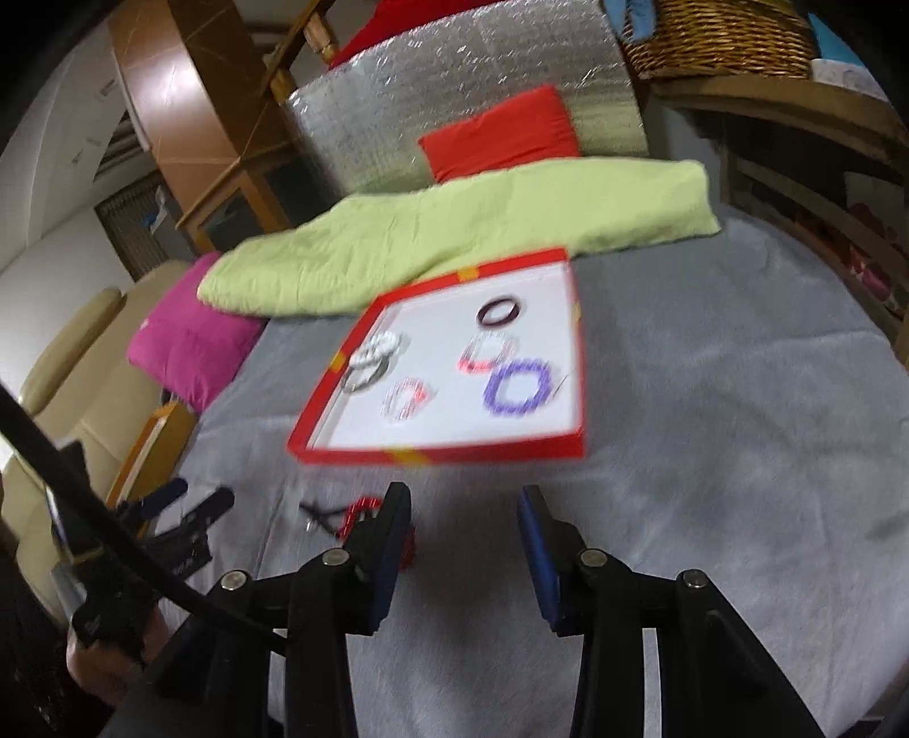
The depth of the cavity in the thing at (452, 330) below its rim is 2.2 cm.
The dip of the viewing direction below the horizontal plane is 36°.
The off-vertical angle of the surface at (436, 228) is 63°.
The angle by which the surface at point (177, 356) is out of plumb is 51°.
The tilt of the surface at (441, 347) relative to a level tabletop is 2°.
